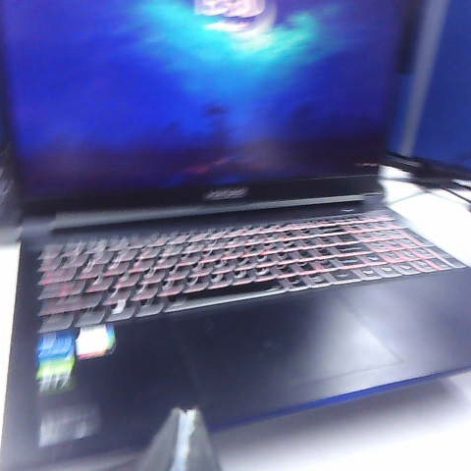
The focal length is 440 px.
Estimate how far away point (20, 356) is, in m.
0.244
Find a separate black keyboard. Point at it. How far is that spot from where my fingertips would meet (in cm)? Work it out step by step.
Where the fingertips would meet: pixel (185, 415), depth ≈ 9.5 cm
Separate black keyboard: pixel (119, 279), depth ≈ 31.9 cm
Forward = object depth - fingertip depth = 31.9 - 9.5 = 22.4 cm
Right of the fingertips ≈ -6.9 cm
Down from the fingertips ≈ -0.8 cm
Total distance = √(forward² + right² + down²) = √(22.4² + (-6.9)² + (-0.8)²) = 23.5 cm
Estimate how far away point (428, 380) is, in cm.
25.1
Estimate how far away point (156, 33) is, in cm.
35.2
